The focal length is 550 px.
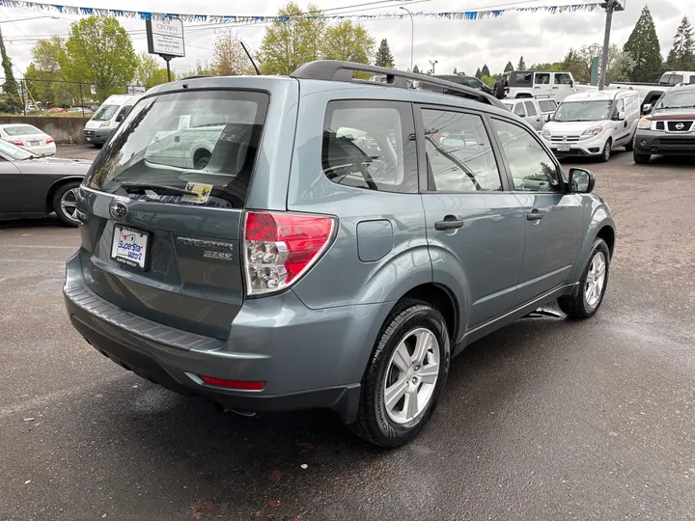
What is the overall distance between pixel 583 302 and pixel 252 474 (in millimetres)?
3209

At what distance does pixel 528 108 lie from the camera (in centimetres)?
1919

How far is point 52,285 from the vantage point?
18.2 ft

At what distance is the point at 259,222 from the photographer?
2207 millimetres

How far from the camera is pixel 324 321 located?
2.31m

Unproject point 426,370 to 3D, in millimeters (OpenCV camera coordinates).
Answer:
(422, 588, 2971)

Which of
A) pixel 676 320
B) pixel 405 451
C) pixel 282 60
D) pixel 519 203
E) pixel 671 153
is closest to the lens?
pixel 405 451

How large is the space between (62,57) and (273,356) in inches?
2157

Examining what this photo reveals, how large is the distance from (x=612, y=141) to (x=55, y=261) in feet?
48.4

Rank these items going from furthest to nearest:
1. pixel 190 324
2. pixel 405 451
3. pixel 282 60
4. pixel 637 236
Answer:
pixel 282 60 > pixel 637 236 > pixel 405 451 > pixel 190 324

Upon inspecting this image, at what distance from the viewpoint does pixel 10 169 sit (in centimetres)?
794

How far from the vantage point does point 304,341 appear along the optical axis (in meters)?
2.27

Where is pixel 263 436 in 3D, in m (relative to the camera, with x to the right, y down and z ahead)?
(-0.45, 0.94, 2.97)

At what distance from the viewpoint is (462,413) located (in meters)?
3.22

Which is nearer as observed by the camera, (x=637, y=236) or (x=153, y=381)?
(x=153, y=381)

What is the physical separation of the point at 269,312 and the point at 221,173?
66 cm

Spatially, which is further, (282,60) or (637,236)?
(282,60)

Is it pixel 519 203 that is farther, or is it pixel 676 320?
pixel 676 320

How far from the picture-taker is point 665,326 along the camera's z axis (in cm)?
464

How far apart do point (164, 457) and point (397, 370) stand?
1238 millimetres

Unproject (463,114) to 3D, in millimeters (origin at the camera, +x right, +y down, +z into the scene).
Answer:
(697, -876, 3316)

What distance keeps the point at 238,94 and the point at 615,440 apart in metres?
2.61

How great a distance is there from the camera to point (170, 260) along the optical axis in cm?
246
